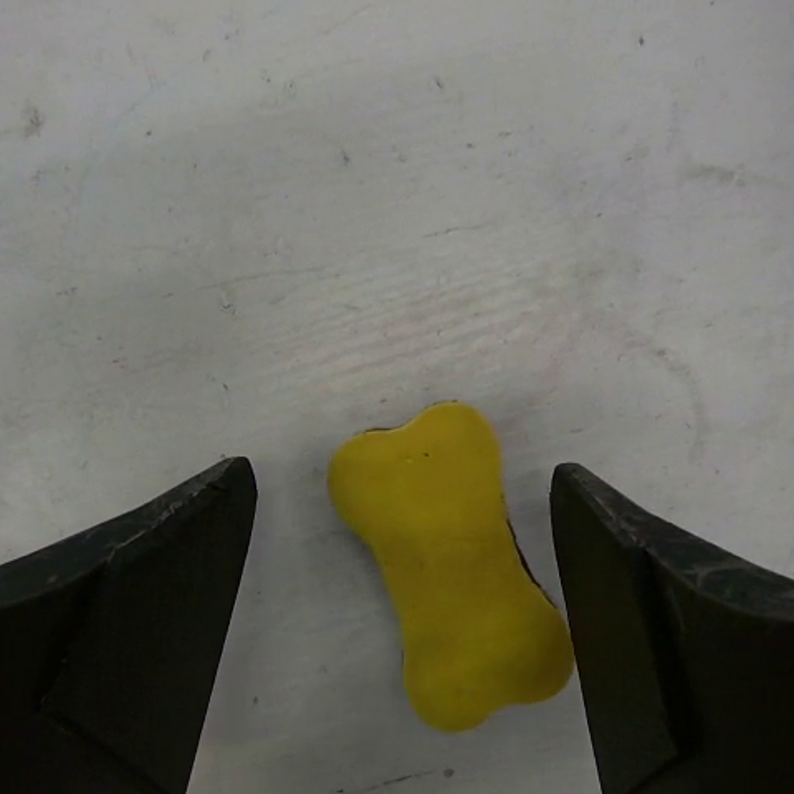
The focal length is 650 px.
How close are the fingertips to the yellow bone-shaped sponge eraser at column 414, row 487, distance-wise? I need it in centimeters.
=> 0.5 cm
